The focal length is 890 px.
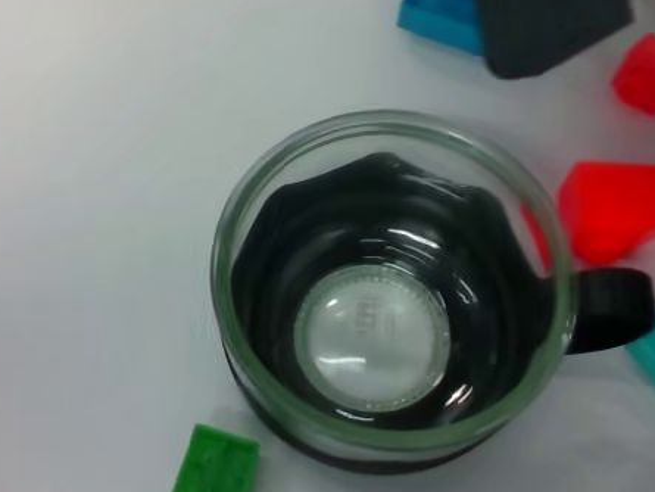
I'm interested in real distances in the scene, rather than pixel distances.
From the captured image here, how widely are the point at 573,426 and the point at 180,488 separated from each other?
0.316ft

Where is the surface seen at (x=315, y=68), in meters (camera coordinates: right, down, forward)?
(-0.003, -0.051, 0.259)

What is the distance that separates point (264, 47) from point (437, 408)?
4.56 inches

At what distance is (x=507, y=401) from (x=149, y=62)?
144mm

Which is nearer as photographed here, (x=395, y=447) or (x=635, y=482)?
(x=395, y=447)

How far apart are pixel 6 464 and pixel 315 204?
9.7 centimetres

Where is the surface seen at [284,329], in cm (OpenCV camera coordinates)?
(-1.1, 2.1, 22.2)

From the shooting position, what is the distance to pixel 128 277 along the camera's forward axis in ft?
0.76

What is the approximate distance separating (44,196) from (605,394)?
155 millimetres

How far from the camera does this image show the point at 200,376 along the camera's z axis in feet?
0.73

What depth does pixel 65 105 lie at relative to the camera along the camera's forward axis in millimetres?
251

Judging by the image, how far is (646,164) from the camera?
23.4 centimetres

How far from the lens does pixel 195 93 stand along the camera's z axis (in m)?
0.25

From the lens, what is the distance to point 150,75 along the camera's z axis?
0.841 feet

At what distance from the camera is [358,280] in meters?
0.23

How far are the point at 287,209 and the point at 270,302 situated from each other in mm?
23

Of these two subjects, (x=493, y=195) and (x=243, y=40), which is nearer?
(x=493, y=195)

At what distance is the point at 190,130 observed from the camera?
0.25 m

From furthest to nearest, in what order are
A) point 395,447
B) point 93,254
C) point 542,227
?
point 93,254
point 542,227
point 395,447

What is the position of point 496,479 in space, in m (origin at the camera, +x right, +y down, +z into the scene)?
(0.041, 0.056, 0.215)

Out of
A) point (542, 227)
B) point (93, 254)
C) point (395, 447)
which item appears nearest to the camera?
point (395, 447)

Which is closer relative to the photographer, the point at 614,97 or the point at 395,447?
the point at 395,447

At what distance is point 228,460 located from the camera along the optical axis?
0.678 feet
